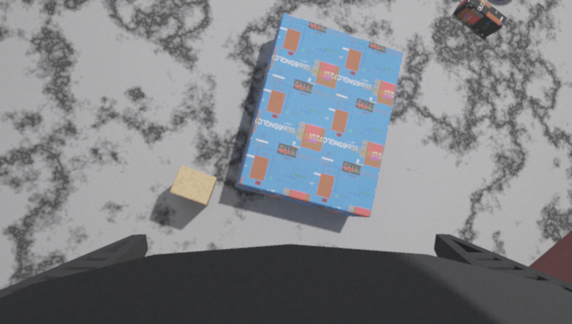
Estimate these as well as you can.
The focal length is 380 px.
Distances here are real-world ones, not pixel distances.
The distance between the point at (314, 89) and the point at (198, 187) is 143 mm.
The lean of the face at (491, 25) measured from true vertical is 0°.
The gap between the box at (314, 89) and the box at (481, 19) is 130 mm.
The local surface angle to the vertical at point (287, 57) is 90°.
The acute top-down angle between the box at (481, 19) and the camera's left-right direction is 33°.
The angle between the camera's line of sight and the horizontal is 77°.
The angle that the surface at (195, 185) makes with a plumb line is 90°.
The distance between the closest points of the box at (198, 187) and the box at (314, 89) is 20 mm.
